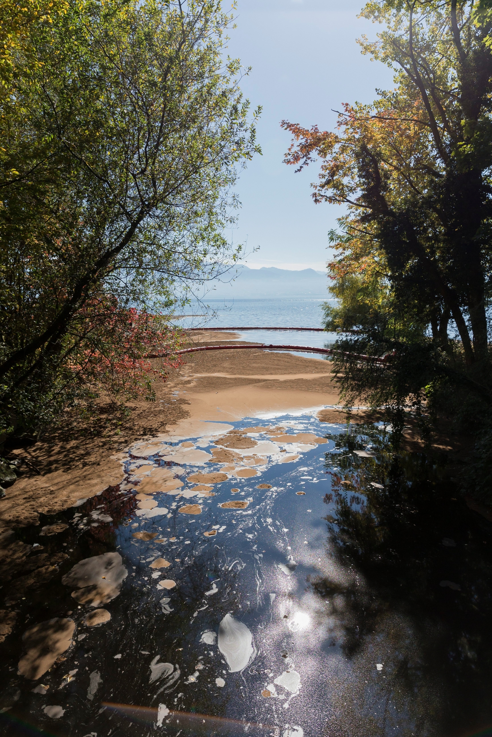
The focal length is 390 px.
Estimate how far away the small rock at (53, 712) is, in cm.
246.3
